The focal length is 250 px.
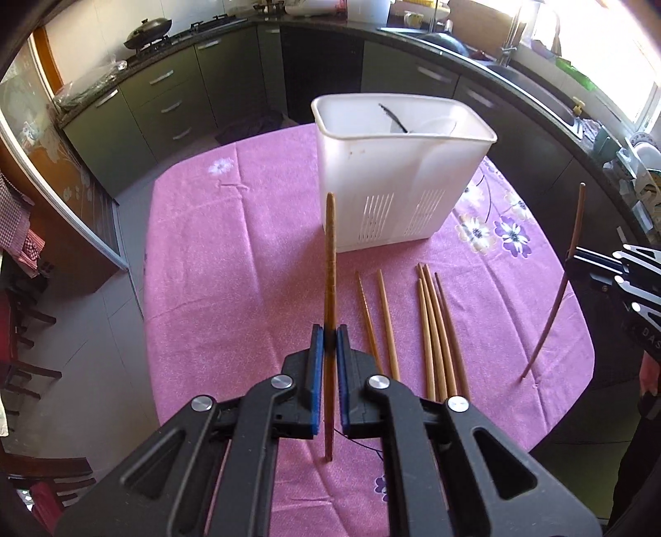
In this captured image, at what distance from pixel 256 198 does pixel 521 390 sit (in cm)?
41.7

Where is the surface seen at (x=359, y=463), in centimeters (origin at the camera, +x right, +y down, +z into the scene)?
(3.0, 18.3, 18.9)

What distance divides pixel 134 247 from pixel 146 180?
1.769ft

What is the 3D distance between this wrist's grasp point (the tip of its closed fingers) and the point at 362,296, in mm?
134

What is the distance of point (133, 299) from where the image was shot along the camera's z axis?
992 millimetres

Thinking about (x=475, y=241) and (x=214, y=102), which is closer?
(x=475, y=241)

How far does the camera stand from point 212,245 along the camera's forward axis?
0.290 m

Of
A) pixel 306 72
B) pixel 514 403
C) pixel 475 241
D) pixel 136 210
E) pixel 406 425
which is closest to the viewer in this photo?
pixel 406 425

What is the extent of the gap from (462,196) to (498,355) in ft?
0.751

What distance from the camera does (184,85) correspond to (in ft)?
3.309

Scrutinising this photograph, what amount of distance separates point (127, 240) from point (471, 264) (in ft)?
5.275

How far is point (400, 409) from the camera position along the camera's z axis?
0.066 metres

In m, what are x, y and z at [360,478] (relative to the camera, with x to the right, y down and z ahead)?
(0.031, 0.198, 0.182)

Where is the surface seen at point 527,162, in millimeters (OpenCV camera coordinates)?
(580, -315, 517)

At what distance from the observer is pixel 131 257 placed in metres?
1.095

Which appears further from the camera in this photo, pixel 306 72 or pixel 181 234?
pixel 306 72

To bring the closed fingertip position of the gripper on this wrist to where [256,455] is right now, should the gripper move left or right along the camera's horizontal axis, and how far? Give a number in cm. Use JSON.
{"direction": "left", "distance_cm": 1.7}

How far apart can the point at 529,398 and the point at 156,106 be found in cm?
183.6

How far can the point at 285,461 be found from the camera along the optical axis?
0.189 m

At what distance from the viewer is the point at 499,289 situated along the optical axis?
265 mm

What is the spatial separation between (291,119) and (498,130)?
1413mm

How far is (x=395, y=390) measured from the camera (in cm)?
7.5

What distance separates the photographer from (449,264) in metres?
0.280

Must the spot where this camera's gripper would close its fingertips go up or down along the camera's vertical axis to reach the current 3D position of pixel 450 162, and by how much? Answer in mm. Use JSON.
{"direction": "up", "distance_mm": 120}

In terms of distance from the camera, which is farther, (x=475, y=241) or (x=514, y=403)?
(x=475, y=241)

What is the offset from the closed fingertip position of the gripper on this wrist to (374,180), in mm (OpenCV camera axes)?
(35, -102, 49)

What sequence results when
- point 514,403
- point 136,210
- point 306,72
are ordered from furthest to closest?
point 136,210, point 306,72, point 514,403
